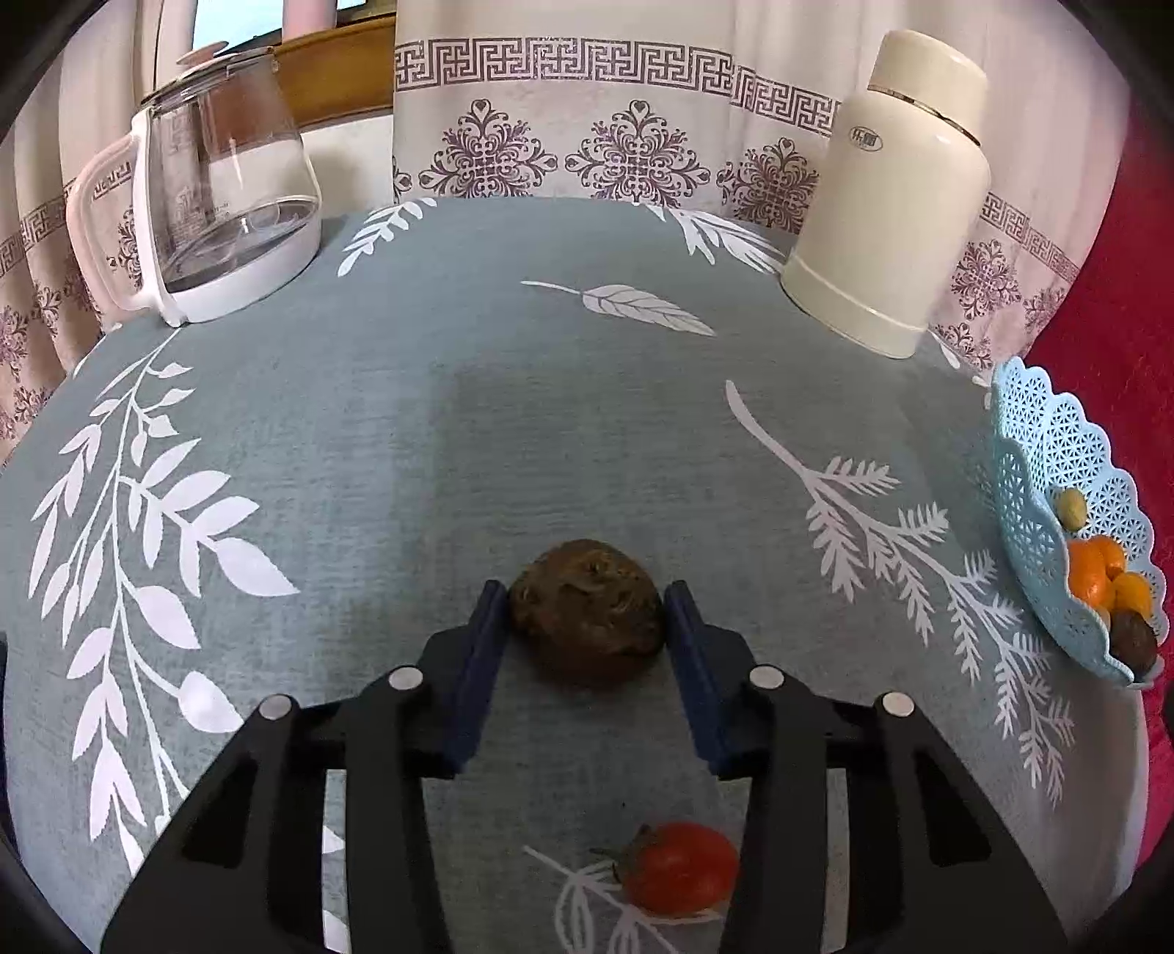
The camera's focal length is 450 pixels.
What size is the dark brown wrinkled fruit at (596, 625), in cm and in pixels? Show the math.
Real size ≈ 4.0 cm
Edge pixels: (549, 551), (630, 677)
Apparent size = √((630 - 549)² + (677 - 551)²) = 150 px
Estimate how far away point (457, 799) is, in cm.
9.1
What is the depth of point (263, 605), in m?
0.114
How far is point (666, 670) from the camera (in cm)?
12.0
